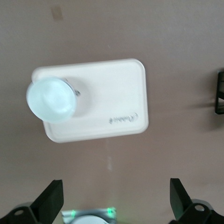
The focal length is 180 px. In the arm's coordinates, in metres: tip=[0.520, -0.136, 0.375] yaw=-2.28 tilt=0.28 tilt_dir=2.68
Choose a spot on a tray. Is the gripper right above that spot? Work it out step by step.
Tray: at (118, 100)
Going straight down, the gripper lands at: (115, 89)
Error right in the picture ≈ 0.008 m
Error up in the picture ≈ -0.031 m
Picture right, in the arm's axes = (cos(yaw), sin(yaw)) = (cos(-2.28), sin(-2.28)) = (-0.651, -0.759)
Picture up, in the arm's axes = (-sin(yaw), cos(yaw)) = (0.759, -0.651)
Move = error right × picture right + error up × picture up = 0.008 × (-0.651, -0.759) + (-0.031) × (0.759, -0.651) = (-0.029, 0.014) m
Goal = tip + move = (0.520, -0.136) + (-0.029, 0.014) = (0.491, -0.122) m
Length of the move = √((-0.029)² + 0.014²) = 0.032 m
Lined up (within 0.02 m)? 0.032 ≥ 0.02, so no
